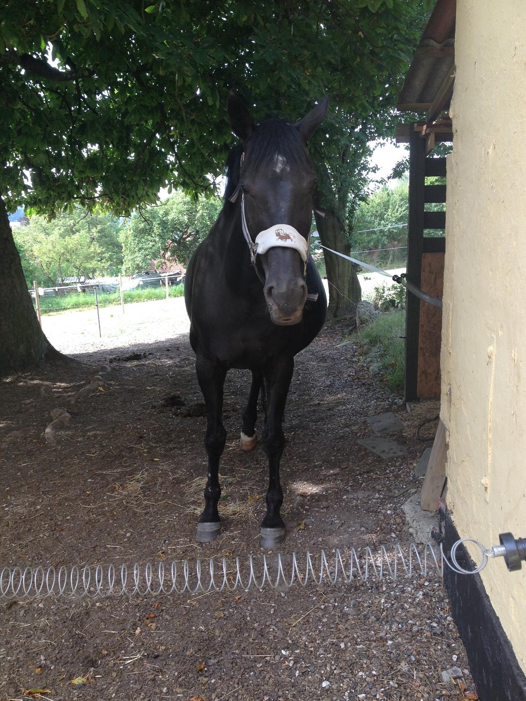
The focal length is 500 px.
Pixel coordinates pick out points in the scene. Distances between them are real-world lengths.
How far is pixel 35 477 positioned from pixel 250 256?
302cm

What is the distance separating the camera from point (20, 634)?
2.65 m

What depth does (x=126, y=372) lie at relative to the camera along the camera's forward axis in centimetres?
848

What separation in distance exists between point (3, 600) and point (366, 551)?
2.15m

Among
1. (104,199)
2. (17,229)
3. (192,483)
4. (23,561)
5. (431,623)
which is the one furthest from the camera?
(17,229)

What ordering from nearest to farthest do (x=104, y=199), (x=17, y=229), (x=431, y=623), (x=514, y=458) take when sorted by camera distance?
(x=514, y=458) → (x=431, y=623) → (x=104, y=199) → (x=17, y=229)

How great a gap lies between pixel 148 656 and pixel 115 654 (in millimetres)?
165

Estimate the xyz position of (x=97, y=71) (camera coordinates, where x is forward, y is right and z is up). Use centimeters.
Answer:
(497, -163, 275)

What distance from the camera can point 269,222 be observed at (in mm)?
2484

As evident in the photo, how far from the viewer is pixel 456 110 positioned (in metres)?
2.56

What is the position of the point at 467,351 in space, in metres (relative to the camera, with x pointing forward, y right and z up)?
(2.30, 0.93, -0.01)

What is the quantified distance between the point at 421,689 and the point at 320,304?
10.3 ft

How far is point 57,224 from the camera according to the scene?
50.2 metres

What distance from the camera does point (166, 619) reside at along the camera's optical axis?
2713 mm

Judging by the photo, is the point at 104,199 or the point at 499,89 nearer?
the point at 499,89

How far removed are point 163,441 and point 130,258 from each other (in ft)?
118

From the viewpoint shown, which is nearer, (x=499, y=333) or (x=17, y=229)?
(x=499, y=333)

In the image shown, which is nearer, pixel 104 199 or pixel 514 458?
pixel 514 458

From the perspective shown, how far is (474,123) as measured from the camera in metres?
2.14

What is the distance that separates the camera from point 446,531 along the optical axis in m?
2.73

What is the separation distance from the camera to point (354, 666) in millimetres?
2279

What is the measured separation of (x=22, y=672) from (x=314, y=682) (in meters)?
1.38

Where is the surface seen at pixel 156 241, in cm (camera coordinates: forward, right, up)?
(3641, -770, 789)
